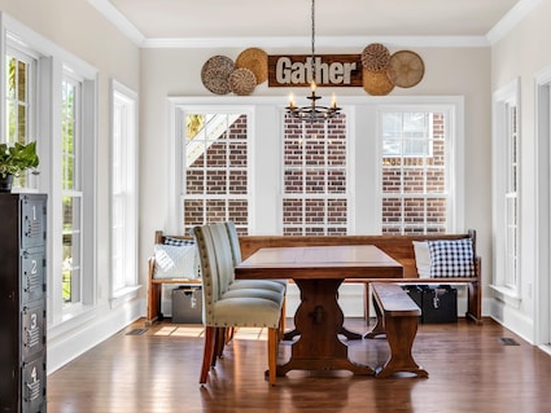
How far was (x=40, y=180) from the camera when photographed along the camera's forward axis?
5.11 metres

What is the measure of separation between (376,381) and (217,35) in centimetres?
399

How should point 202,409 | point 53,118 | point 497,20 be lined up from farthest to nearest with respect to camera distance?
point 497,20
point 53,118
point 202,409

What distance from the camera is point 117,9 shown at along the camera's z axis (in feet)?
20.8

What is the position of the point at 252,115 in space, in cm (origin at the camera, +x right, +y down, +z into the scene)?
(-24, -92, 755)

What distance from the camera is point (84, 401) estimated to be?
4.33 m

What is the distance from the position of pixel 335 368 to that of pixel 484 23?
3.73 m

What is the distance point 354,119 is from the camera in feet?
24.5

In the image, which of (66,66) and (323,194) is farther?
(323,194)

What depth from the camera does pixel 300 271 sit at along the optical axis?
4305mm

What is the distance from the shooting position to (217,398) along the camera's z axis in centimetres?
437

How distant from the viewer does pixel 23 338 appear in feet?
12.2

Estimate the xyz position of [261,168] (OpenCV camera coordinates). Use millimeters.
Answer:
(-143, -382, 7531)

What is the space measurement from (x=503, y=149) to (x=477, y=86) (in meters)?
0.75

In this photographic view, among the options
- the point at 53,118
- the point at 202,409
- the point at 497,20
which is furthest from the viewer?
the point at 497,20

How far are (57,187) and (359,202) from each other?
3.28 meters

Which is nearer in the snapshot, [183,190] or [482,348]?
[482,348]

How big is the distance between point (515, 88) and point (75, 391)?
436 centimetres

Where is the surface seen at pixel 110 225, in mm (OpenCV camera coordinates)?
(-1405, 166, 6414)

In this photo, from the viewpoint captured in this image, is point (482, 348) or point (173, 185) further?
point (173, 185)

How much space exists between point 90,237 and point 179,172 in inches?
71.9

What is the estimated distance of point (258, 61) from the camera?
7.43m

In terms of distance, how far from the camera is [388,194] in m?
7.54
